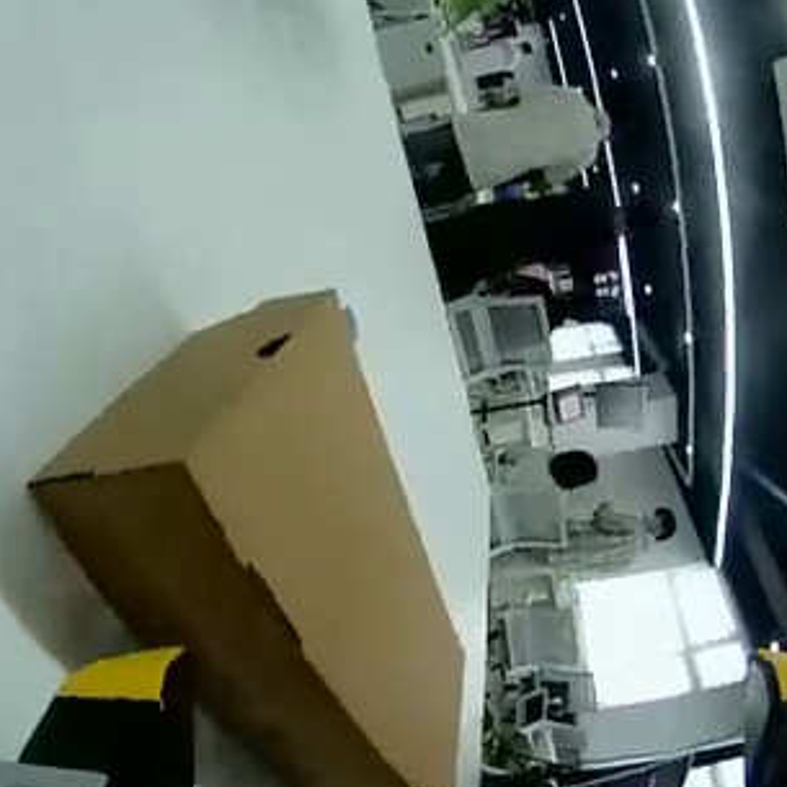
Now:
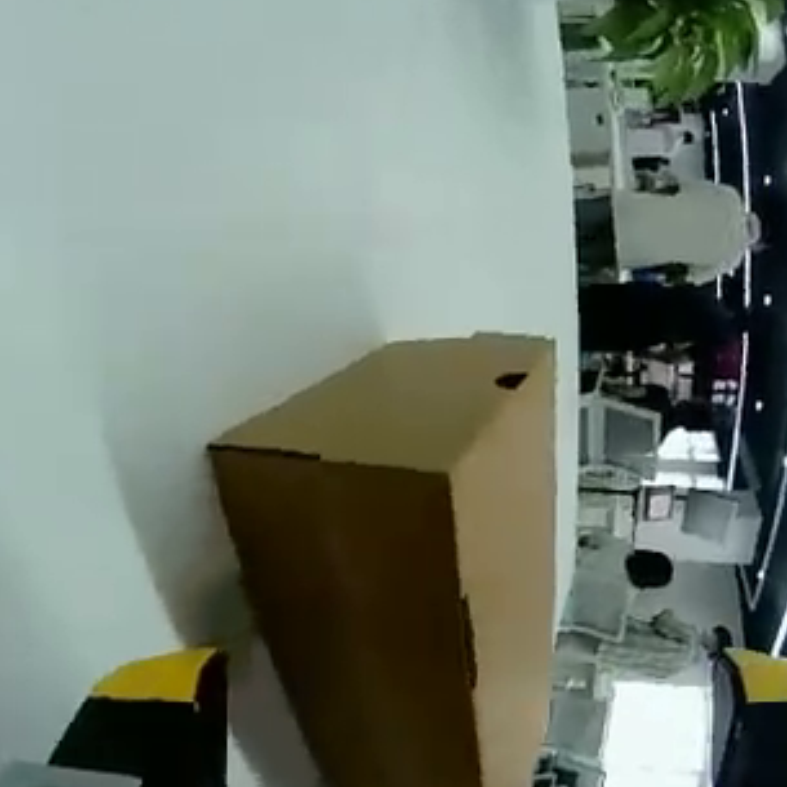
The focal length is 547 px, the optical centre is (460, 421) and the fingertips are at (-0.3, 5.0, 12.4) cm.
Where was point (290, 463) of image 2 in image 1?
[81, 484]
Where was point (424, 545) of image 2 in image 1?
[202, 531]
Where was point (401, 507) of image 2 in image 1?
[173, 503]
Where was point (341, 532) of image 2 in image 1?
[139, 539]
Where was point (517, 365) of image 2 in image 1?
[283, 328]
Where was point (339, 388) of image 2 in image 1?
[141, 392]
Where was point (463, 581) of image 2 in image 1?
[240, 556]
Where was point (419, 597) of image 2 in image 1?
[221, 582]
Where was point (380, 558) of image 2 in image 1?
[178, 551]
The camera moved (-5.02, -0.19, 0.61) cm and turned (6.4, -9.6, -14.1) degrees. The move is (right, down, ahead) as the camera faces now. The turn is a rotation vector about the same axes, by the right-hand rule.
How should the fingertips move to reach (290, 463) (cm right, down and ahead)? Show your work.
Match in image 1: (81, 484)
Lens distortion: too large to triangulate
Depth ≈ 16.3 cm
Right of the camera ≈ -5.3 cm
Down from the camera ≈ 1.3 cm
Offset = (right, down, depth) - fingertips = (-5.3, 1.3, 16.3) - (-0.3, 5.0, 12.4) = (-5.0, -3.7, 3.9) cm
Between the fingers? no
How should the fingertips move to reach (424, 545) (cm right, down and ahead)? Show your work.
Match in image 1: (202, 531)
Lens distortion: too large to triangulate
Depth ≈ 15.4 cm
Right of the camera = (x - centre x) · depth / focal length = (424 - 460) · 15.4 / 547 = -1.0 cm
Down from the camera = (y - centre y) · depth / focal length = (545 - 421) · 15.4 / 547 = 3.5 cm
Offset = (right, down, depth) - fingertips = (-1.0, 3.5, 15.4) - (-0.3, 5.0, 12.4) = (-0.7, -1.5, 3.0) cm
Between the fingers? no
